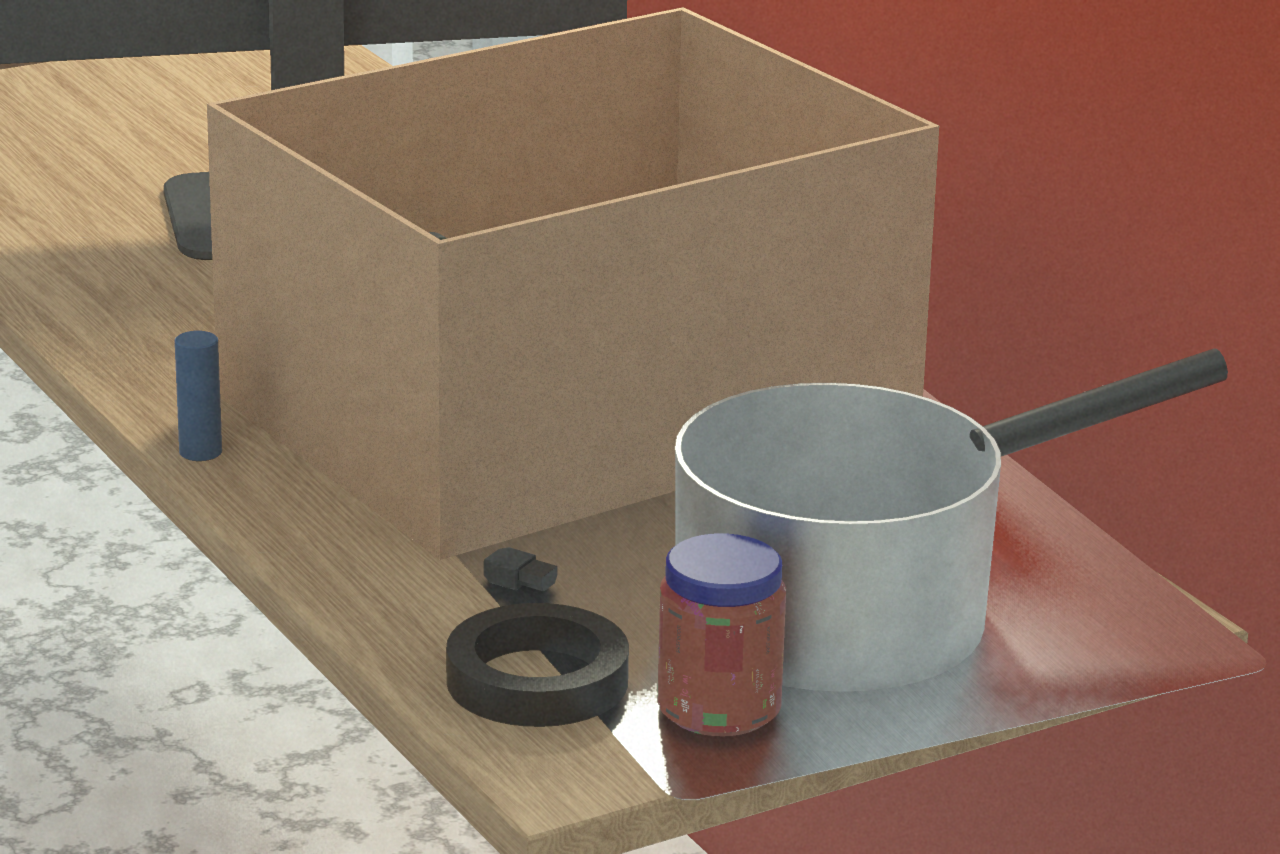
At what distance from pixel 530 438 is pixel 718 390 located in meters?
0.151

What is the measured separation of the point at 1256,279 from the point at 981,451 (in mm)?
408

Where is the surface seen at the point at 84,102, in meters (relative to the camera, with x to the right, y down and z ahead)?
(-0.484, -0.283, 2.965)

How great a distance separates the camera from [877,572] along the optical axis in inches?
79.44

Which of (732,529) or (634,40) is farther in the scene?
(634,40)

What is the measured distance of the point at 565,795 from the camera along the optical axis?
1939 millimetres

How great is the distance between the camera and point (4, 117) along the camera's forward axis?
2.928 m

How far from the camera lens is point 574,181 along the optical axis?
2.530m

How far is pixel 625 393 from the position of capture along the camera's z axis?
2238 mm

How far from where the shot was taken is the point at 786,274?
2.282 m

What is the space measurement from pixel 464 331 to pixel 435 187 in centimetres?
33.8

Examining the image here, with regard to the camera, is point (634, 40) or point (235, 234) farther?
point (634, 40)

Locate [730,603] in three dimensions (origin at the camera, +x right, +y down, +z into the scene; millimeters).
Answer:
(52, 102, 1961)

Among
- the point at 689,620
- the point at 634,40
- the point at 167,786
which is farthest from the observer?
the point at 167,786

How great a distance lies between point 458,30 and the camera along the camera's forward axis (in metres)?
2.696

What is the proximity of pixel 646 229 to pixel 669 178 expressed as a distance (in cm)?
39.0

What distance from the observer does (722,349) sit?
7.458ft
